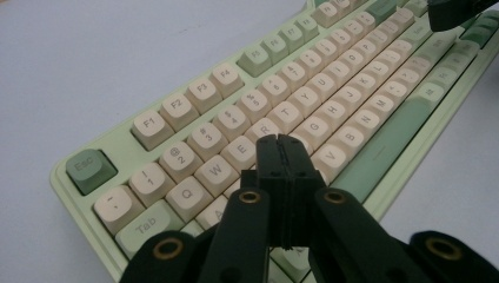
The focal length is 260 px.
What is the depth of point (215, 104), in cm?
16.3
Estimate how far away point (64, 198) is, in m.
0.128
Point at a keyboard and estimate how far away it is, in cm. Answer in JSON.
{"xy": [354, 81], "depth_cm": 17.6}
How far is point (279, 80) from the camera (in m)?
0.168
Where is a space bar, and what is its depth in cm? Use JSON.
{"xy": [363, 173], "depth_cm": 14.0}
